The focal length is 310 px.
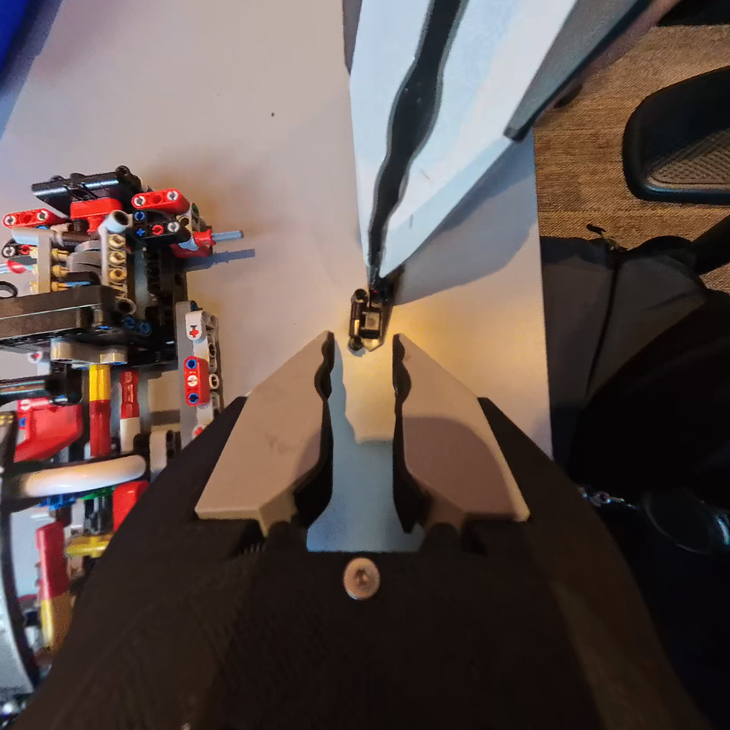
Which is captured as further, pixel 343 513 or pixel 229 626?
pixel 343 513

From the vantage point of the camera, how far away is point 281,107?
0.180 metres

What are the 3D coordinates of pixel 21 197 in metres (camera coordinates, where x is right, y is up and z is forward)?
(-0.204, 0.100, 0.182)

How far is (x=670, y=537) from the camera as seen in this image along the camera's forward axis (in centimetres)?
15.1

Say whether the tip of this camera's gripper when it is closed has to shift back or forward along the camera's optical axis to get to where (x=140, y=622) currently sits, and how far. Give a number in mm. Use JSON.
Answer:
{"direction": "back", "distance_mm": 107}

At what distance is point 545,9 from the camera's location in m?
0.072

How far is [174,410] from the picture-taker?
0.527 ft

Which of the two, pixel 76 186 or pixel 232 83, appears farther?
pixel 232 83

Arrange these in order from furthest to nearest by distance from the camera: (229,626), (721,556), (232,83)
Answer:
(232,83) > (721,556) > (229,626)

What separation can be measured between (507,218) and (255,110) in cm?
15.9

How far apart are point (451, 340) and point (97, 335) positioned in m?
0.157

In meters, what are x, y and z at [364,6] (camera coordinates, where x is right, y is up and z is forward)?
(0.000, 0.109, 0.093)

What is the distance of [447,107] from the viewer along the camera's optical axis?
0.295 feet

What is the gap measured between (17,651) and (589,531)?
6.13 inches

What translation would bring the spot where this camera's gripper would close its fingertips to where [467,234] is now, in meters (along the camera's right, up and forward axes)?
(0.055, 0.055, 0.011)

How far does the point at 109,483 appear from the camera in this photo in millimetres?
98

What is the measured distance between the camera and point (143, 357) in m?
0.153

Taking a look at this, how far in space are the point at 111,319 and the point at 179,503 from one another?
0.300 ft

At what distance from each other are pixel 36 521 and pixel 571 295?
0.376 metres

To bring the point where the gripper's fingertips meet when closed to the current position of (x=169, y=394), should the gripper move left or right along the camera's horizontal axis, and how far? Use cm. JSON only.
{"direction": "left", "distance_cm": 10.3}

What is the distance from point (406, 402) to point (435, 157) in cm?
7.8

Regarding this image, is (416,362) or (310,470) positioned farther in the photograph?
(416,362)

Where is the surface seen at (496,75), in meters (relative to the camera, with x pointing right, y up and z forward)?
(0.035, 0.077, 0.081)

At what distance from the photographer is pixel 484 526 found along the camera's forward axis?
0.061 meters

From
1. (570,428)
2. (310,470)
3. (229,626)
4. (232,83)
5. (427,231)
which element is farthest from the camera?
(570,428)

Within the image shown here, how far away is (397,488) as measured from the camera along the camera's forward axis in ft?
0.253

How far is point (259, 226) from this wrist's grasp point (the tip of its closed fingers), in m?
0.088
